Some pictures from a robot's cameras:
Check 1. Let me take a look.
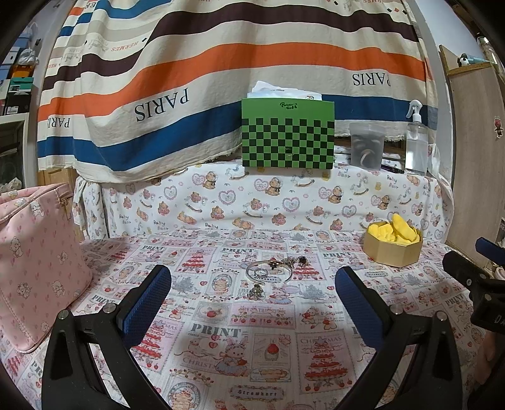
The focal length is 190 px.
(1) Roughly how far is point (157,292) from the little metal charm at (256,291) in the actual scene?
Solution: approx. 0.171 metres
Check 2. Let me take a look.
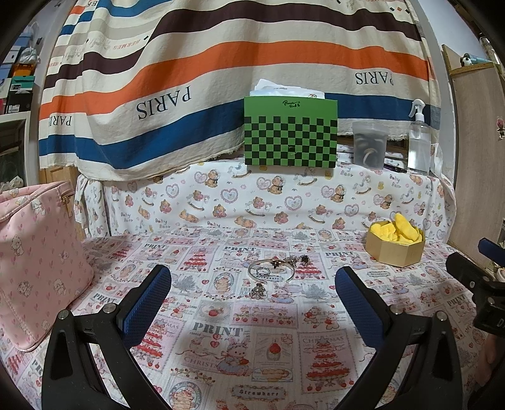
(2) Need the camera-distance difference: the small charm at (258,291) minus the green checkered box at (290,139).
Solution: approx. -0.099 metres
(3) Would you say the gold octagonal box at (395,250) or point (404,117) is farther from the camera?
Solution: point (404,117)
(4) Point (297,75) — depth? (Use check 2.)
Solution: approx. 0.373 metres
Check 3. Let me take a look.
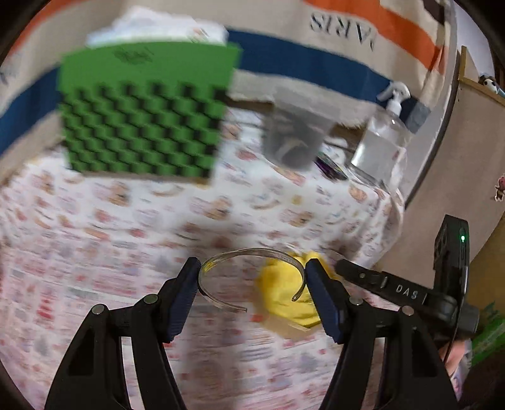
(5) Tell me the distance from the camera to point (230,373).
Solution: approx. 0.159 metres
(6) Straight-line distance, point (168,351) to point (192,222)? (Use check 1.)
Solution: approx. 0.319 metres
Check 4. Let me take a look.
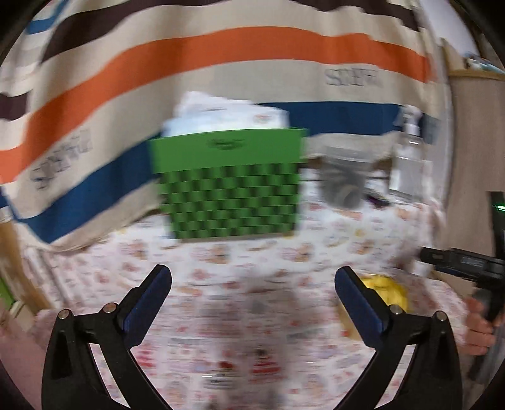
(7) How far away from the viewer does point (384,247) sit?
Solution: approx. 0.316 metres
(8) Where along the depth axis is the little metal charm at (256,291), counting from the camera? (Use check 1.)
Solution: approx. 0.233 metres
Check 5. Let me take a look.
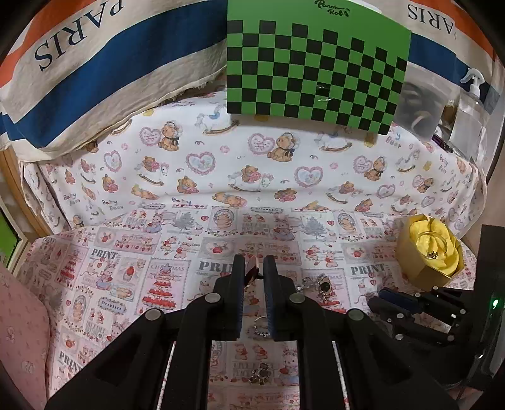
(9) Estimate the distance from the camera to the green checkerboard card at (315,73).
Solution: approx. 0.130 metres
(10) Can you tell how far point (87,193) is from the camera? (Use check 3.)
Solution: approx. 0.184 metres
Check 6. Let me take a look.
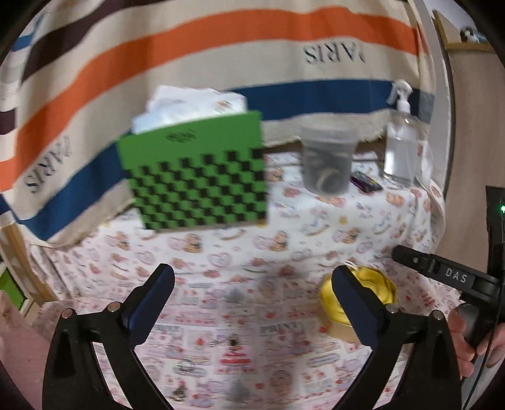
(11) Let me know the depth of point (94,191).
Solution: approx. 0.235 metres
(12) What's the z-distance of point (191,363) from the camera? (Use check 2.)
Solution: approx. 0.132 metres
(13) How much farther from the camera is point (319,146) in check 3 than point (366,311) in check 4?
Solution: 0.183 metres
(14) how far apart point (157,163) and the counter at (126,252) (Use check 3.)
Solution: approx. 0.163 metres
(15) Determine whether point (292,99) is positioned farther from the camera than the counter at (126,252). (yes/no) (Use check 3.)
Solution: no
